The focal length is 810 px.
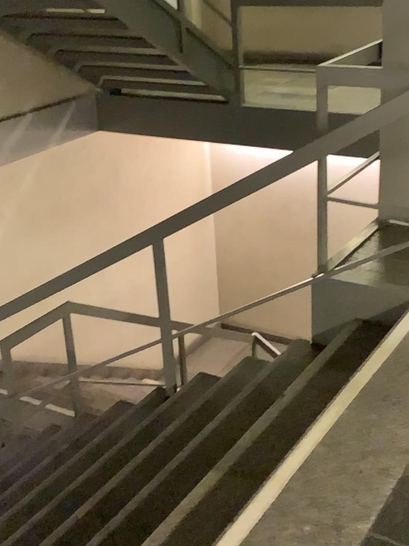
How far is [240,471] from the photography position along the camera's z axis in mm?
2625

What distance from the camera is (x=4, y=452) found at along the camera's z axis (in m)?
4.98

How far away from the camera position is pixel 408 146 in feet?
12.9

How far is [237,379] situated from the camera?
3.60 m

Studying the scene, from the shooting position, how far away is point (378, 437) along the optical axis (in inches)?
97.3

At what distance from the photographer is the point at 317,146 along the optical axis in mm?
3370

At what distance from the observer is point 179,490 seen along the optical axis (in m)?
2.71

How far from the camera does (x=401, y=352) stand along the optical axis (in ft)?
9.64

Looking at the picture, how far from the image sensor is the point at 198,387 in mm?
3825
